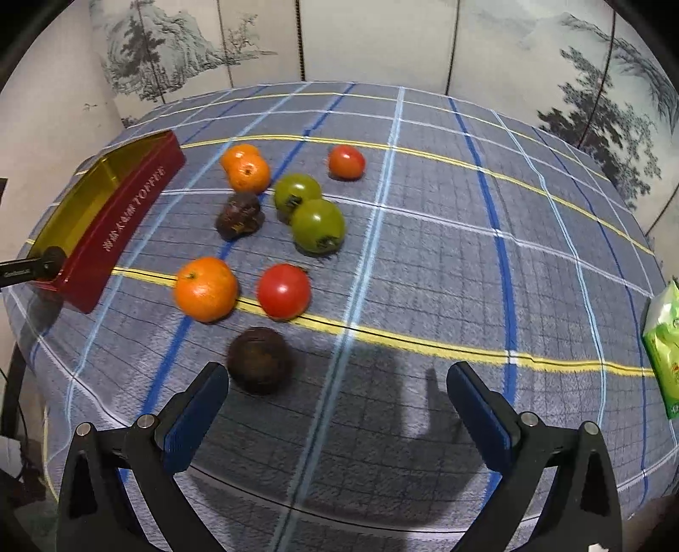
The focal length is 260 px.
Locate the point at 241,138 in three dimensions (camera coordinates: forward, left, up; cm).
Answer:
(29.1, 12.9, 20.1)

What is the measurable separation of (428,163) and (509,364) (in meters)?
0.214

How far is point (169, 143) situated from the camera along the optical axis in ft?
0.762

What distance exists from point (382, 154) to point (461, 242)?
0.452 feet

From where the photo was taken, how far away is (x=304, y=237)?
0.162m

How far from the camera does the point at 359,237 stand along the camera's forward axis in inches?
7.39

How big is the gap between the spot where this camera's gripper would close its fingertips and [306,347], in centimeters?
2.5

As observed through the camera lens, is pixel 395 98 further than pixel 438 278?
Yes

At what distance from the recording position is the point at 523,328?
144 mm

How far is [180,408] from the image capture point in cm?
6.8

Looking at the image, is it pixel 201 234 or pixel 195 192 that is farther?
pixel 195 192

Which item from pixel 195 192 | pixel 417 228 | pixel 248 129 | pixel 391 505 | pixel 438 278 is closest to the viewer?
pixel 391 505

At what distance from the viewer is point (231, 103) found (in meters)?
0.403

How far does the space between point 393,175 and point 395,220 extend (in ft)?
0.216

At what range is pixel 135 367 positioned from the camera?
0.133 m

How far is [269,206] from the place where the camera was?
8.26 inches

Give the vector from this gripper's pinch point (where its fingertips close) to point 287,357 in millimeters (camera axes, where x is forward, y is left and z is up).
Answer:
(0, 26, 1)

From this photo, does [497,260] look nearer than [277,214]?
Yes

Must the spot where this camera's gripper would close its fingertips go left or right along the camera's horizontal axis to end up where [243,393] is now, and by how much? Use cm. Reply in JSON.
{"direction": "left", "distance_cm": 5.3}

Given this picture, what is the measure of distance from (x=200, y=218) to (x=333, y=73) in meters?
0.820

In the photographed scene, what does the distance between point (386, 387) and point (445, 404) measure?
35 mm

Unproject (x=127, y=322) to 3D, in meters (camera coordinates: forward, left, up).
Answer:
(0.152, 0.162, -0.026)

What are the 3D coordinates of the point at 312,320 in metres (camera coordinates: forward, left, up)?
(0.154, 0.015, -0.019)

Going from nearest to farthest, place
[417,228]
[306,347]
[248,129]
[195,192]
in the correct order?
1. [306,347]
2. [417,228]
3. [195,192]
4. [248,129]

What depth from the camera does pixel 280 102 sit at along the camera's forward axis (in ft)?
1.220

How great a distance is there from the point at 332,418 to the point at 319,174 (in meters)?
0.208

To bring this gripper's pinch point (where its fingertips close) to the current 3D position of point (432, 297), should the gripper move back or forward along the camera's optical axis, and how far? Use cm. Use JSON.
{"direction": "forward", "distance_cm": 3.1}
